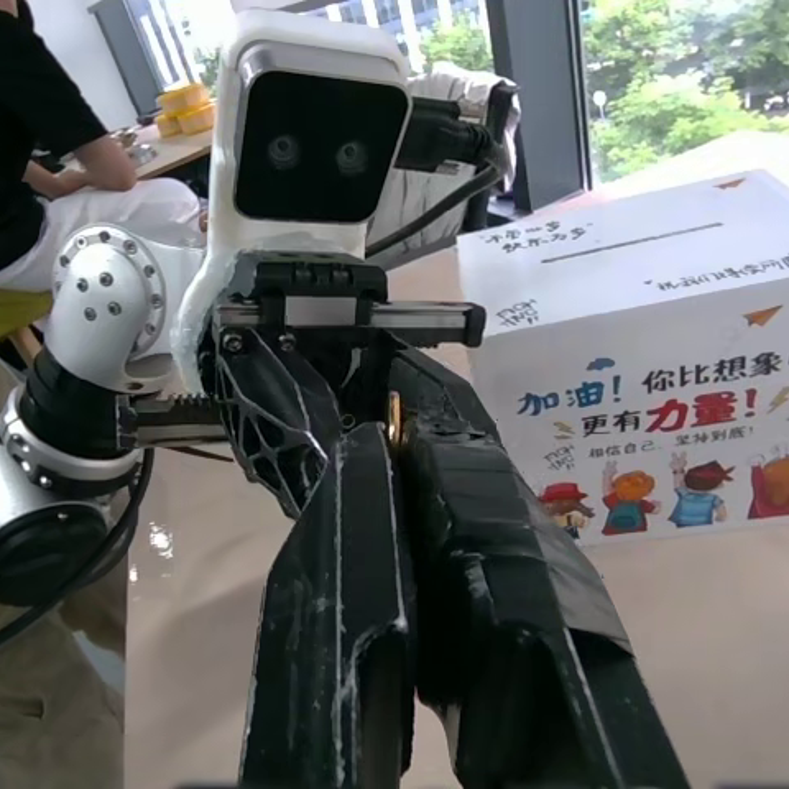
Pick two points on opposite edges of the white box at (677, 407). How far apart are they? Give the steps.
Real size ≈ 18.4 cm
Opposite edges: (655, 193), (690, 530)
Apparent size = √((690 − 655)² + (530 − 193)²) = 339 px
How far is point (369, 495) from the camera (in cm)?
6.9
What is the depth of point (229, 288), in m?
0.18
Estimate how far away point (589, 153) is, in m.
1.36
